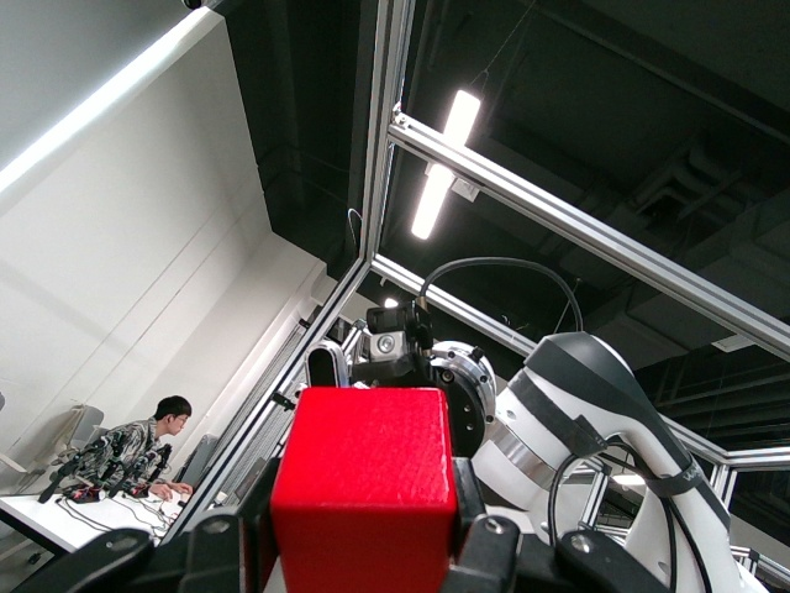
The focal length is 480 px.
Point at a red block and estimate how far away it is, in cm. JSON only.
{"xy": [363, 497], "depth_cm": 11.5}
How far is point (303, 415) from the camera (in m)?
0.141
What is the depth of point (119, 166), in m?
2.975
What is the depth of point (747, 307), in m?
0.808
